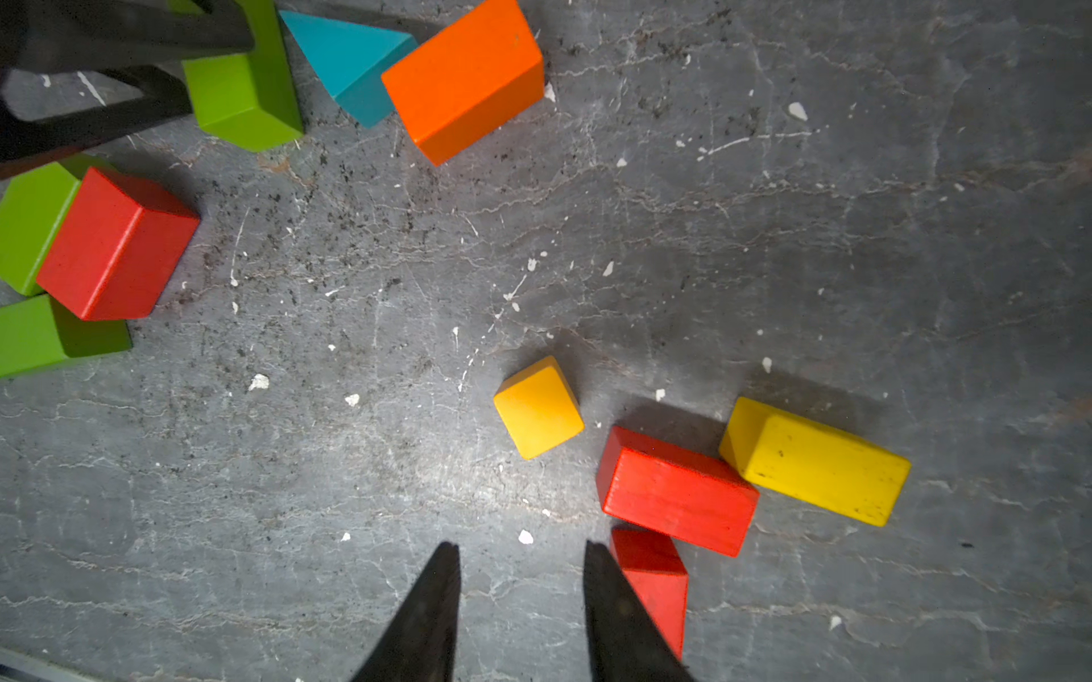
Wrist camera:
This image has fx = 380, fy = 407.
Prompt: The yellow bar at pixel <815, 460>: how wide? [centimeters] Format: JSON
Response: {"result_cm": 3.1}

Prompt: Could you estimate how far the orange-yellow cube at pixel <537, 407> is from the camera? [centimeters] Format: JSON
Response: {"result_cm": 16.1}

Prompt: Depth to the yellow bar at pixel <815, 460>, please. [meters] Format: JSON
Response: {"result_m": 0.155}

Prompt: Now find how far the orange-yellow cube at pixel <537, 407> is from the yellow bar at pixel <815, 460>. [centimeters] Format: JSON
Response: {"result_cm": 11.5}

